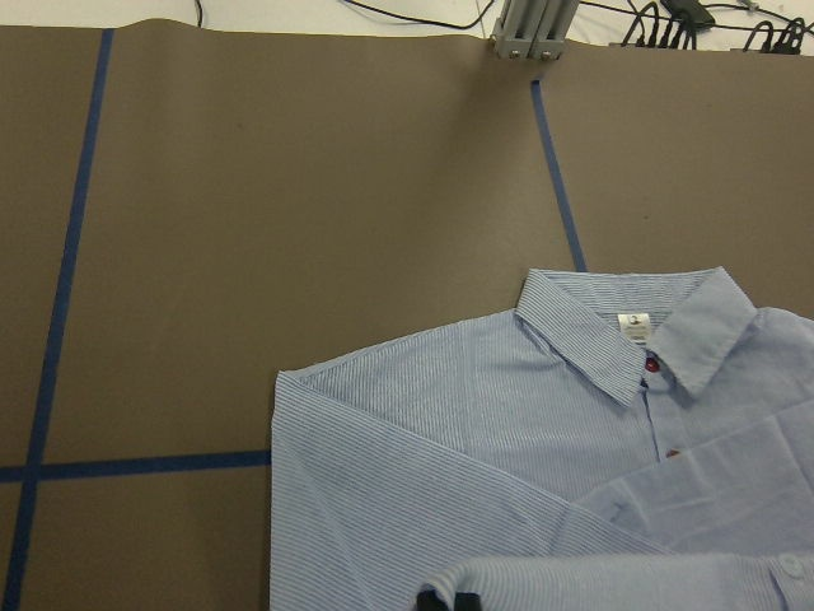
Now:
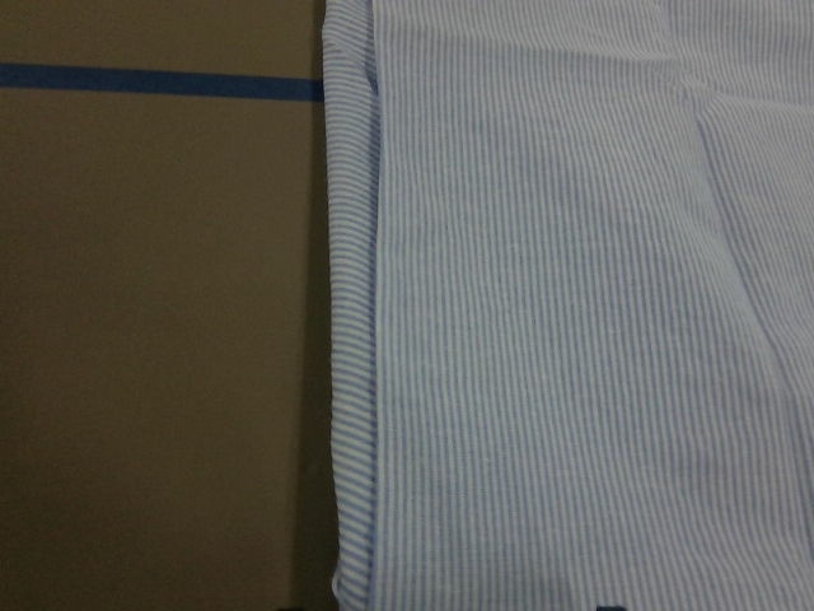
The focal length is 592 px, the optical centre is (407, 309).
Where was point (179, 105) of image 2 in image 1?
[192, 478]
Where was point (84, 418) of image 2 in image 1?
out of view
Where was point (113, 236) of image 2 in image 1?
[158, 565]
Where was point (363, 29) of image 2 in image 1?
[293, 419]
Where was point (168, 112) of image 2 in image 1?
[186, 483]
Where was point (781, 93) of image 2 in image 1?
[549, 425]
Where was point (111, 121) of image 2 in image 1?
[156, 493]
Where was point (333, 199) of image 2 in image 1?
[273, 537]
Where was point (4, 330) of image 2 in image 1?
out of view
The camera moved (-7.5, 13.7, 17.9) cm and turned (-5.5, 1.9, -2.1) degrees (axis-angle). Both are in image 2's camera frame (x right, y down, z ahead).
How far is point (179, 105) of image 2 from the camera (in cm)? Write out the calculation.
Same point in image 1: (192, 478)
Lens distortion: small
Without the rotation = (192, 478) rotated by (5.5, -1.9, 2.1) degrees = (169, 412)
Disparity in y = 412 - 105 = 307 px
Pixels from centre = 412 - 309 = 103 px
Depth = (focal length × move down - pixels from centre × move ahead) / disparity = (592 × 13.7 - 103 × 17.9) / 307 = (8110.4 - 1843.7) / 307 = 6266.7 / 307 = 20.4 cm
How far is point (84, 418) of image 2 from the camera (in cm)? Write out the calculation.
Same point in image 1: out of view, so can't triangulate
Depth by eye ≈ 16.5 cm
